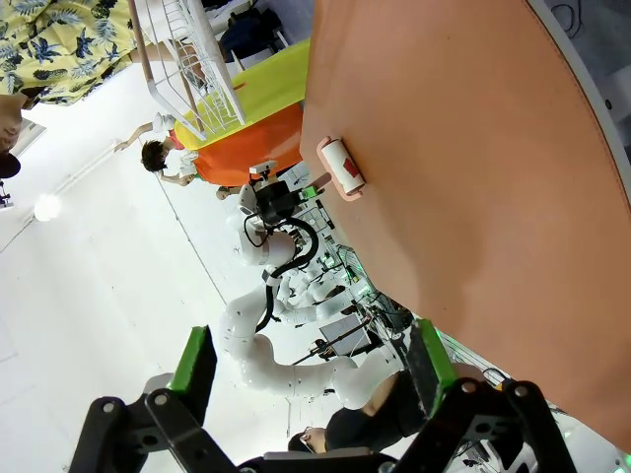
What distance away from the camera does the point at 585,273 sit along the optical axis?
223 mm

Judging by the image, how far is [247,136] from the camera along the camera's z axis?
280.0 centimetres

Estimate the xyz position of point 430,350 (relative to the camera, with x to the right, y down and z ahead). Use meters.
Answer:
(0.040, 0.037, 0.116)

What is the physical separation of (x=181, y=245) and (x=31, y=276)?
2.010 m

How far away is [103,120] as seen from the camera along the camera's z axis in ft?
10.161

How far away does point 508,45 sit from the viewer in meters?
0.187

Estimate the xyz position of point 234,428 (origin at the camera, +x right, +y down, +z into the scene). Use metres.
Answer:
(-0.970, 2.184, 3.759)

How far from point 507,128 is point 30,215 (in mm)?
4951

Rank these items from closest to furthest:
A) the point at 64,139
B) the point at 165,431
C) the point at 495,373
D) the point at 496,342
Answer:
the point at 165,431 → the point at 496,342 → the point at 495,373 → the point at 64,139

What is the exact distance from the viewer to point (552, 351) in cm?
31.8

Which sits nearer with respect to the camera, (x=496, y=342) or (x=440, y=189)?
(x=440, y=189)

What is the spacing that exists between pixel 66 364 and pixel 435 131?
453.4 cm

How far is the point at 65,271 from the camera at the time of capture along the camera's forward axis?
11.463ft

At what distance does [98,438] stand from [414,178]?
0.468 metres

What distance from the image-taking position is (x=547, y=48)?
15.8cm

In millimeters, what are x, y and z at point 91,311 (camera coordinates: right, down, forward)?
(-2632, 800, 3550)

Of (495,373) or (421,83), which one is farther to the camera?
(495,373)

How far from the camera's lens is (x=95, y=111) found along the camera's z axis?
2905 mm

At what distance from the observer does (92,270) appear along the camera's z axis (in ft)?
11.895

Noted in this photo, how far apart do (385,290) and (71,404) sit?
4.146 meters

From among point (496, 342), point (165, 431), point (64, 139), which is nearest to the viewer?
point (165, 431)

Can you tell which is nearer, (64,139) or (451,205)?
(451,205)

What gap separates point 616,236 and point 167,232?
4.313 meters
